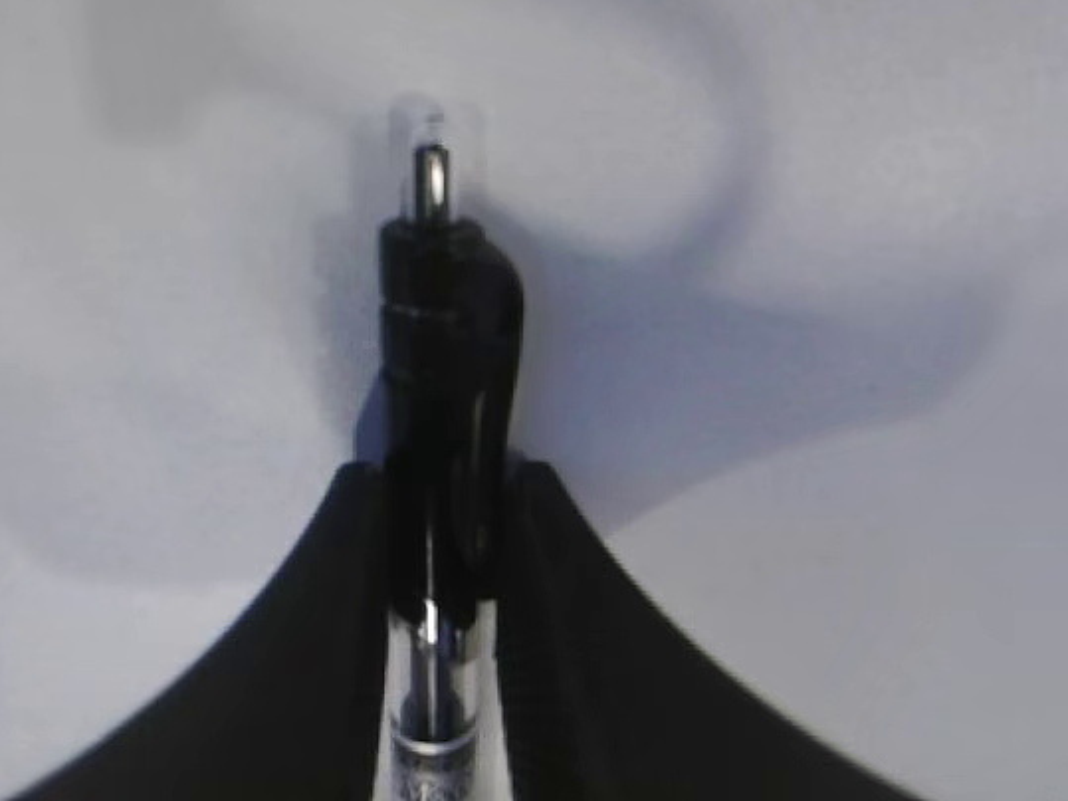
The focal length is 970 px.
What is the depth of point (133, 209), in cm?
11.6
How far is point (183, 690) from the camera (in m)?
0.072
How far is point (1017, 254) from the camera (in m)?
0.108
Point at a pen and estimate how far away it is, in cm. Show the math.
Location: (450, 286)
Edge pixels: (385, 470), (504, 470)
Apparent size = 504 - 385 = 119 px
Real size ≈ 1.4 cm
Distance from the camera = focal length × real size / apparent size = 970 × 1.4 / 119 = 11.4 cm
